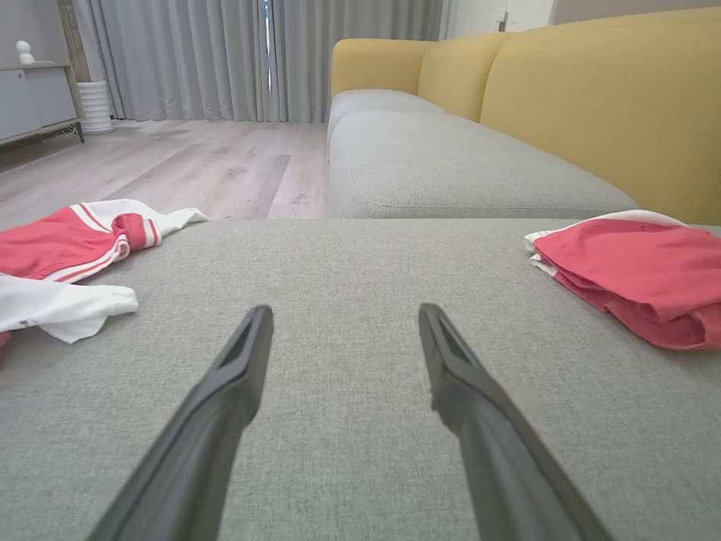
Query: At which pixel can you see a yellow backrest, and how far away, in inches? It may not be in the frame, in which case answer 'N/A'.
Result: (653, 98), 29 inches
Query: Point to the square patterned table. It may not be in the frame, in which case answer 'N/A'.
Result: N/A
